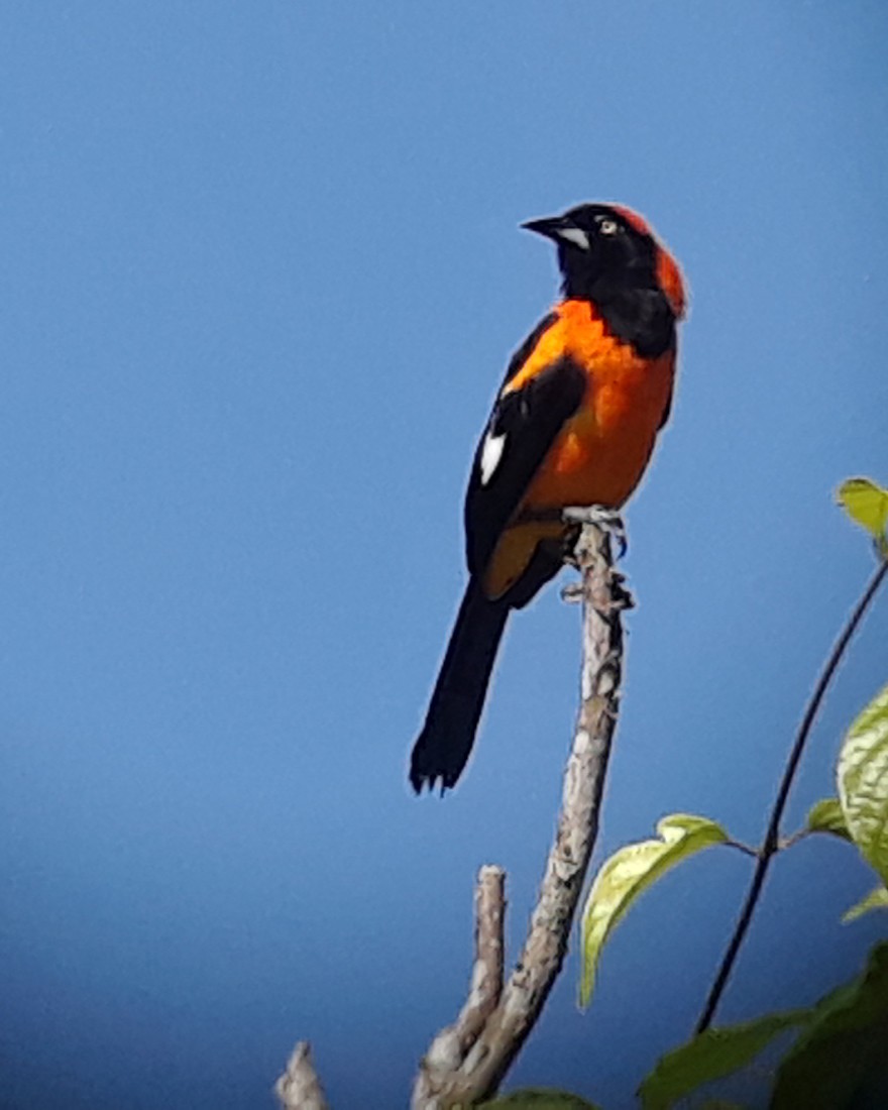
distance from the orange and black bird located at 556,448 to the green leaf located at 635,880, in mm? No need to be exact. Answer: About 150mm, straight-line.
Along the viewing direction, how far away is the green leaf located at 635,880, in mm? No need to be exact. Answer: 671mm from the camera.
